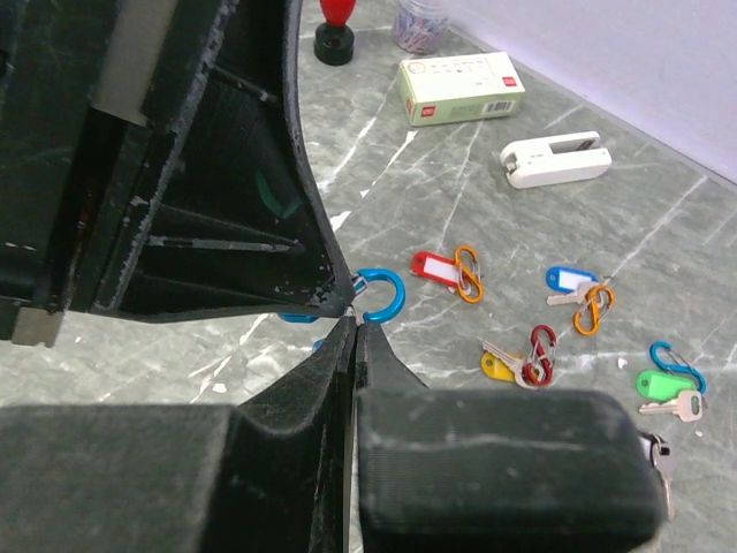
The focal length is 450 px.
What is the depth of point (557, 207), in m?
0.428
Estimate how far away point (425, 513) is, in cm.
2.9
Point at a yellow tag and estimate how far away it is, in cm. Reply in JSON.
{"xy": [495, 369], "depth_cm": 34.9}
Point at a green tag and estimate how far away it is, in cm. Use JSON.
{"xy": [656, 385], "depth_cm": 35.9}
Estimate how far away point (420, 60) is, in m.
0.434
